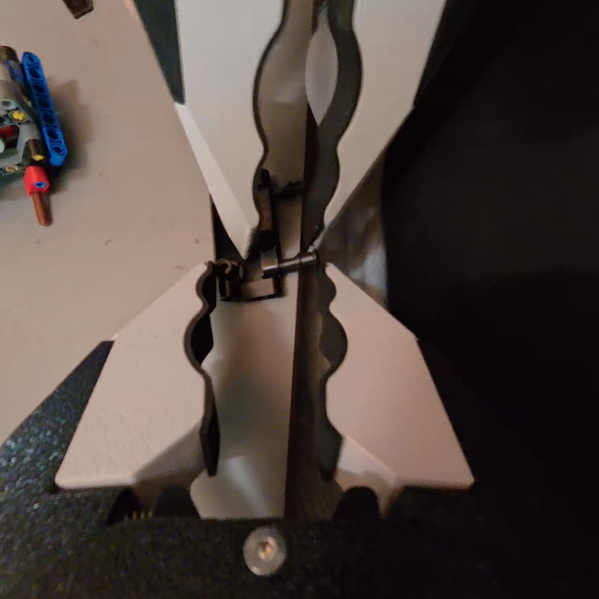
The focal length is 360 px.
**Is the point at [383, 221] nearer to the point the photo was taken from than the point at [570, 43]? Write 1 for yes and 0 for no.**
0

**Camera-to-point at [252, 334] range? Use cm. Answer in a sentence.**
Its depth is about 14.4 centimetres.

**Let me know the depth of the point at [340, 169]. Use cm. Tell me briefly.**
12.1 centimetres or so.

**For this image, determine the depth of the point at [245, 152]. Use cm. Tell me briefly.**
Looks like 10.7 centimetres.

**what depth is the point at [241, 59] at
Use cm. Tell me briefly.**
Roughly 9.1 centimetres from the viewpoint.

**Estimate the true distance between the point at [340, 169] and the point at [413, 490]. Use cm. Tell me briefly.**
approx 9.6 centimetres

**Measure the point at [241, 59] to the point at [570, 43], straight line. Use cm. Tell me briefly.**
9.8 centimetres

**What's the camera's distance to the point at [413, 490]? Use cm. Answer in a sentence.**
It's 6.3 centimetres away.

